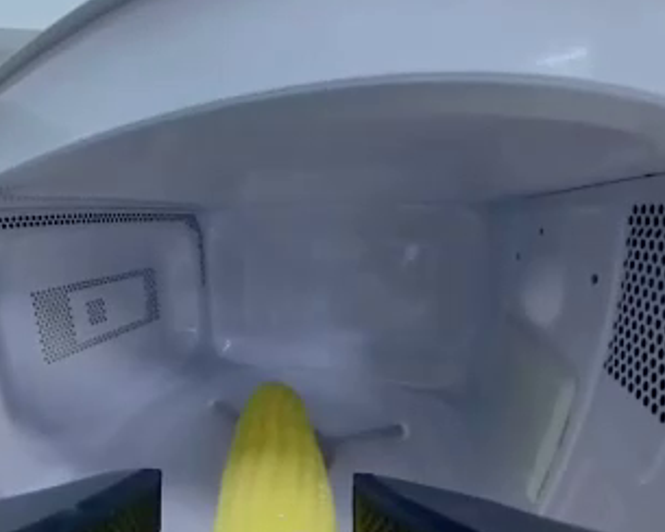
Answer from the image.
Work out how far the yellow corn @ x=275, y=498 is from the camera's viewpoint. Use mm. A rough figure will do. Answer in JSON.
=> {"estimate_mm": 103}
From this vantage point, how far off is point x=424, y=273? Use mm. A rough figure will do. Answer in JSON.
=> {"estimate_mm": 309}
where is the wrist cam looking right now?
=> Inside an open white microwave.
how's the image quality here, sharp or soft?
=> It's a bit soft and low-detail, with a dim bluish cast.
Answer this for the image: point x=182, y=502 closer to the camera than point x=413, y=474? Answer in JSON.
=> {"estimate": true}
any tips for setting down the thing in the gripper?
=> Lower it gently, then open the jaws.
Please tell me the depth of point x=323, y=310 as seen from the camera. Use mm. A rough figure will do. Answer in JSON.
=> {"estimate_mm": 342}
